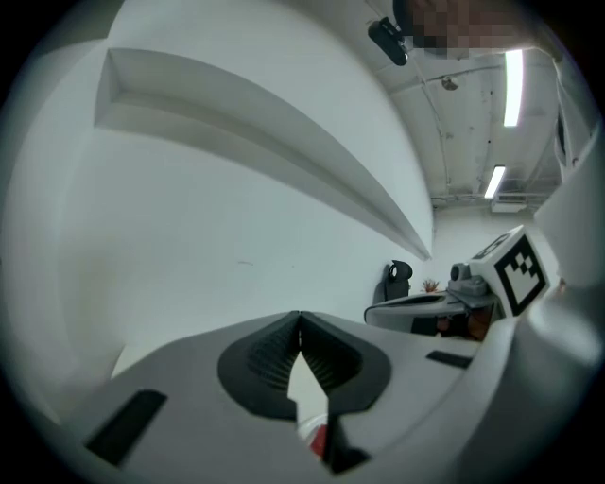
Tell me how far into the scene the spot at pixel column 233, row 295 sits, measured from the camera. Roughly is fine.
About 15 inches.

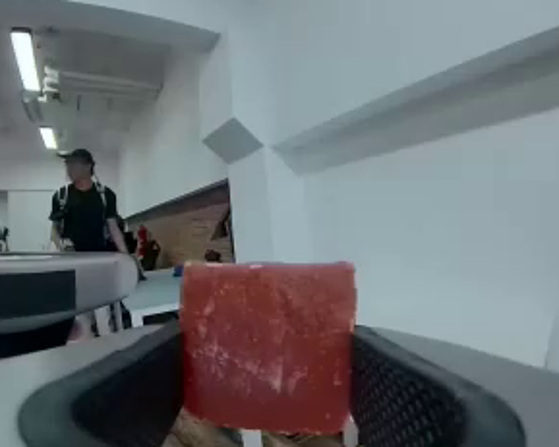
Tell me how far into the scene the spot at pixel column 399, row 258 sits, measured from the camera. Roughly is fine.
About 41 inches.

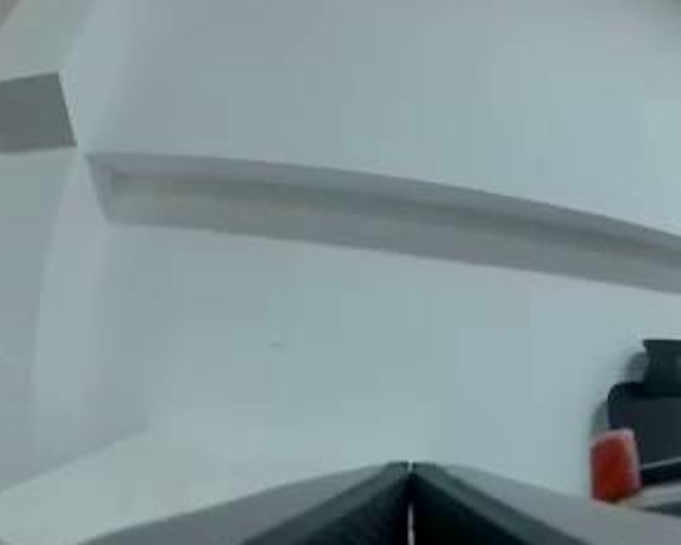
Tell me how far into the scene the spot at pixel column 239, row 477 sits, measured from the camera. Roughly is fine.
About 28 inches.

